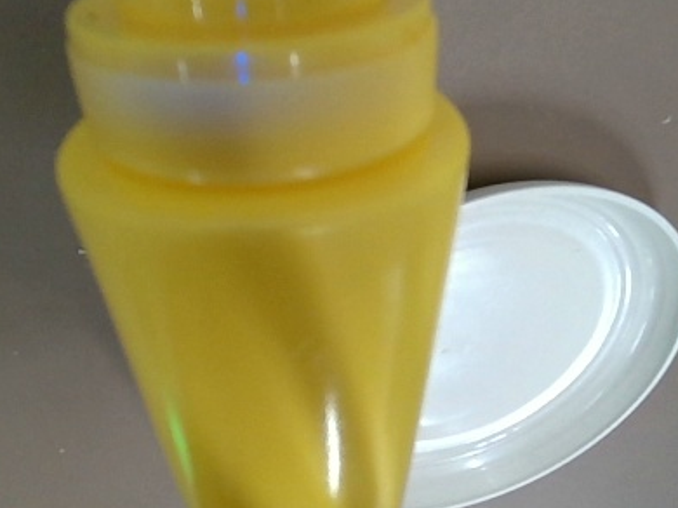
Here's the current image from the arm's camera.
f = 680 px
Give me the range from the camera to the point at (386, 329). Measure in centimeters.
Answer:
18.8 cm
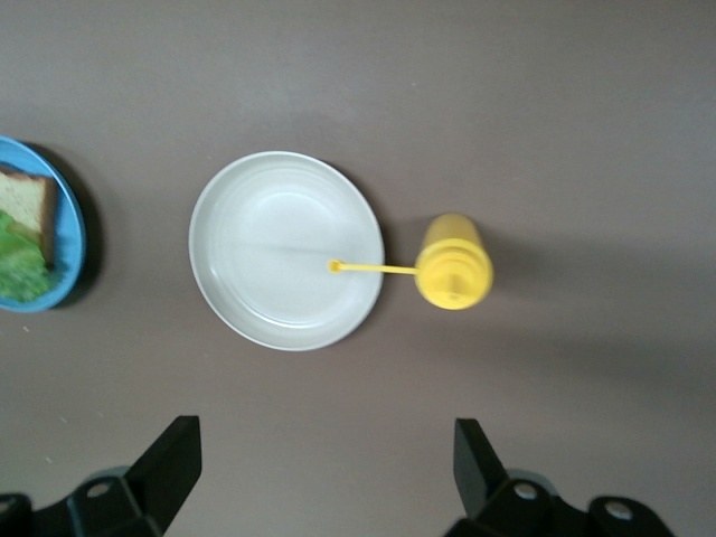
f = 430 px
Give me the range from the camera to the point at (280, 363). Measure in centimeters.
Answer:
48.0 cm
